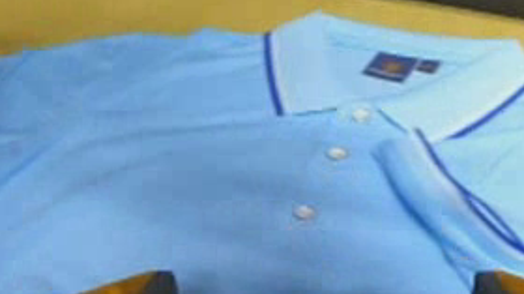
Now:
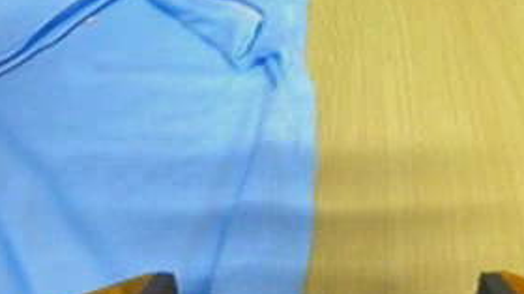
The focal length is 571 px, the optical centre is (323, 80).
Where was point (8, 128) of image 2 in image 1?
out of view
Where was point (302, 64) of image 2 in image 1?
out of view
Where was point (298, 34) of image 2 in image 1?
out of view
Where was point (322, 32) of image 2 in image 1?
out of view
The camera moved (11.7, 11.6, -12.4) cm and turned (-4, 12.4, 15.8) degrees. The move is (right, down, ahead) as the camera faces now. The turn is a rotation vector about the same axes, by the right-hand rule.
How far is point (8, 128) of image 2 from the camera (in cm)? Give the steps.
Match in image 1: out of view, so can't triangulate
Estimated depth ~ 30.1 cm
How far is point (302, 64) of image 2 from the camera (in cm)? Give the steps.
Match in image 1: out of view, so can't triangulate
Estimated depth ~ 33.5 cm
